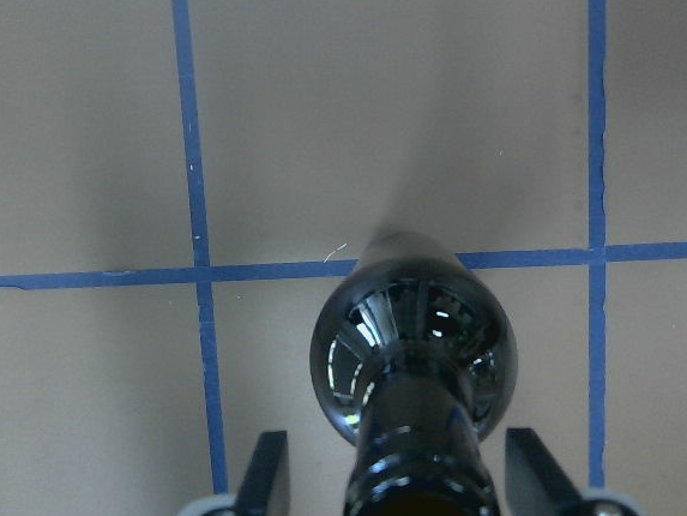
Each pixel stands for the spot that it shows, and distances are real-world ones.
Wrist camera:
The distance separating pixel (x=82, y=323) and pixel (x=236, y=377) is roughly 107 millimetres.
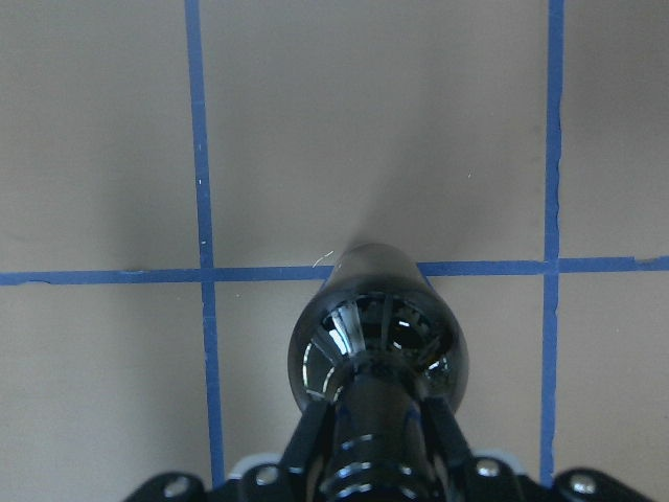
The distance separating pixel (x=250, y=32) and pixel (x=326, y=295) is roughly 219 millimetres.
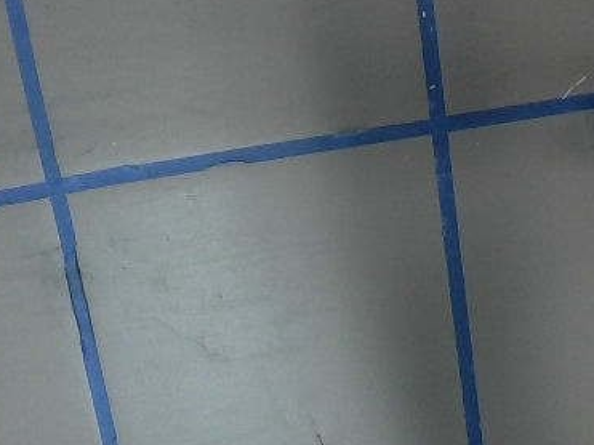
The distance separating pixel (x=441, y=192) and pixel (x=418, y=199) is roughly 15 millimetres.
